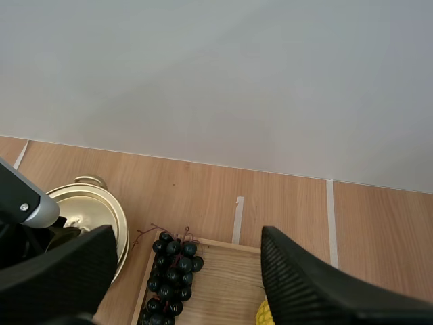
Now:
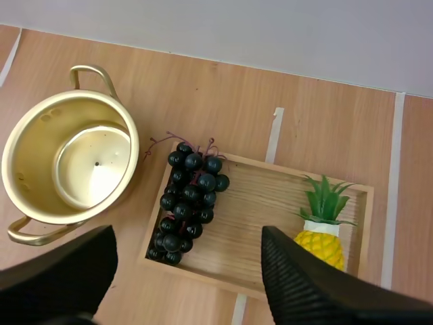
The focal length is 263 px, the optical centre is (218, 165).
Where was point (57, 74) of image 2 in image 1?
[56, 176]
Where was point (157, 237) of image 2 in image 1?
[144, 318]
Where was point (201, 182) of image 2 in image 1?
[181, 265]
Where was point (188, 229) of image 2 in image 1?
[170, 307]
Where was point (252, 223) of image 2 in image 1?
[224, 297]
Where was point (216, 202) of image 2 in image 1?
[194, 281]
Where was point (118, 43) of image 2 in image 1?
[109, 149]
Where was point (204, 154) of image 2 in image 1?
[182, 240]
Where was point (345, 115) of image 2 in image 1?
[291, 199]
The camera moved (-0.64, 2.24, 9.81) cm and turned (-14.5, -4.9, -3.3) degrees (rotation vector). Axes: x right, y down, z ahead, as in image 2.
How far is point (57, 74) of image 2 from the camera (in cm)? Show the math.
Match in image 1: (56, 176)
Lens distortion: small
Corrected for the turn = (56, 176) rotated by (14.5, 4.9, 3.3) degrees = (84, 101)
Shift in x = 84 - 57 = 27 px
Pixels from centre = 84 - 218 = -134 px
Depth = (focal length · move right - pixels from centre · move ahead) / shift = (263 · (-0.64) - (-134) · 9.81) / 27 = (-168.32 - (-1314.54)) / 27 = 1146.22 / 27 = 42.5 cm
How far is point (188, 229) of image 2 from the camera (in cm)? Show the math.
Match in image 1: (170, 307)
Lens distortion: small
Corrected for the turn = (170, 307) rotated by (14.5, 4.9, 3.3) degrees = (191, 227)
Shift in x = 191 - 188 = 3 px, too small to triangulate
Depth ≈ 29.7 cm
